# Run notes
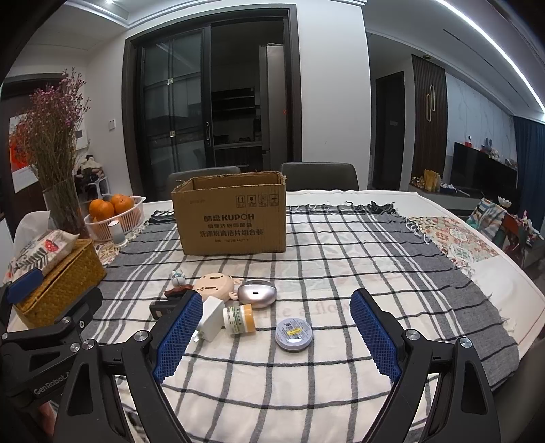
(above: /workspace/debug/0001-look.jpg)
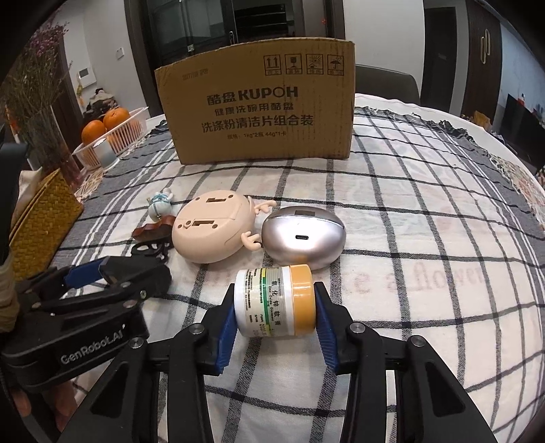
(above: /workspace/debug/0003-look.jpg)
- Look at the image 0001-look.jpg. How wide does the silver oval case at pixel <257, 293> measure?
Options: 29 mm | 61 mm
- 61 mm
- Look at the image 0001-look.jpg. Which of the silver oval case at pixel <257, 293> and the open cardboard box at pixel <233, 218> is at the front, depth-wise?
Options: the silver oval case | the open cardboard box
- the silver oval case
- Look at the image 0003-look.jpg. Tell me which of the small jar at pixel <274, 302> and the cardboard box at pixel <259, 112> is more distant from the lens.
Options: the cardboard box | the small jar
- the cardboard box
